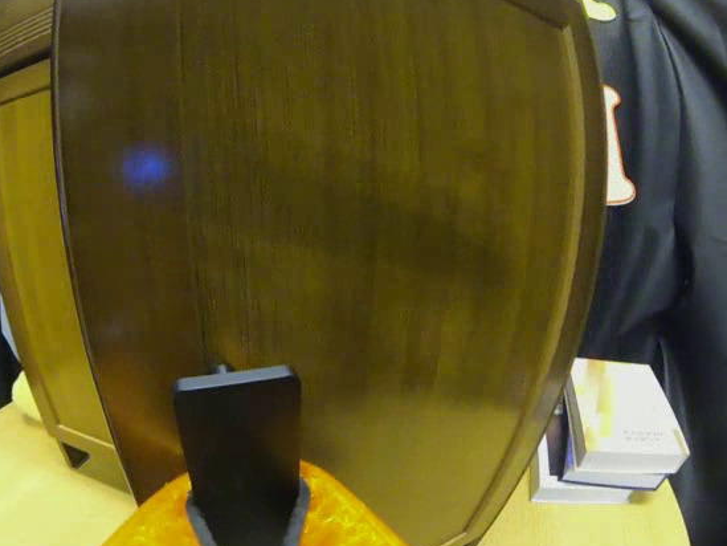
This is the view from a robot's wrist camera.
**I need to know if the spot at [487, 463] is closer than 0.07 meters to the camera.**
nope

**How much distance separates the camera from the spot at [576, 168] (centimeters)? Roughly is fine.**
approx. 11 centimeters

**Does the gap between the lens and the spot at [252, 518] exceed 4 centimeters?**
yep

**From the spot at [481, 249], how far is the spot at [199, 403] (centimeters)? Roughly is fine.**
approx. 8 centimeters

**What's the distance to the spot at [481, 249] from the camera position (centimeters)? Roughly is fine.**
approx. 11 centimeters

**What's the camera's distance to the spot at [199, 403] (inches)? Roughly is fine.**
approx. 3 inches

